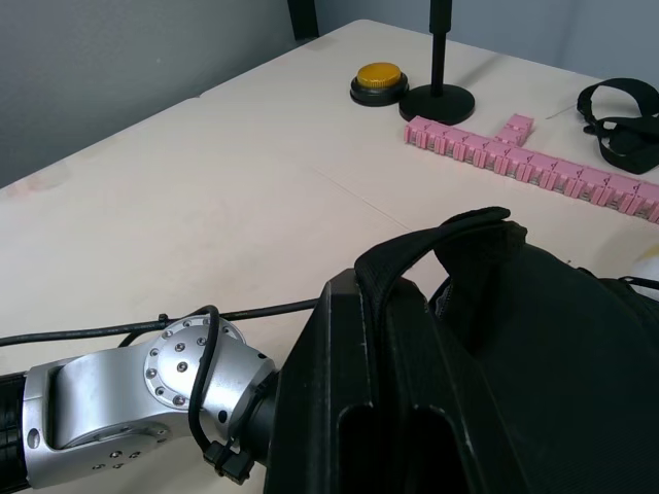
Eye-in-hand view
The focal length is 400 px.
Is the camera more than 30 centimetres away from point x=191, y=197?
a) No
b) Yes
b)
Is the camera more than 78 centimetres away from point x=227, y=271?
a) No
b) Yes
a)
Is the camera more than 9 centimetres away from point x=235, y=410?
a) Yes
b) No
a)
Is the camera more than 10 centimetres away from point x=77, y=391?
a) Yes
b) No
a)
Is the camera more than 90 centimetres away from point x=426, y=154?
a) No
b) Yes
a)
